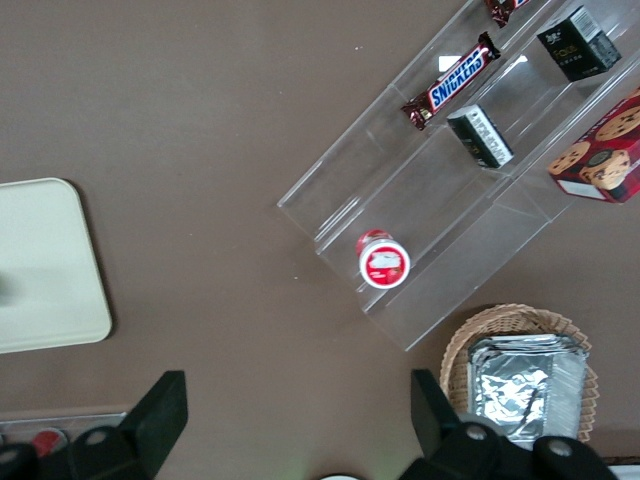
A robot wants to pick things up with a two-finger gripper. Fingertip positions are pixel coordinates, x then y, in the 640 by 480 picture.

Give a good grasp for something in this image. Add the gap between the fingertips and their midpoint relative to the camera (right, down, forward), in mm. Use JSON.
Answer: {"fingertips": [[439, 55], [470, 98]], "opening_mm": 72, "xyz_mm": [179, -224, 526]}

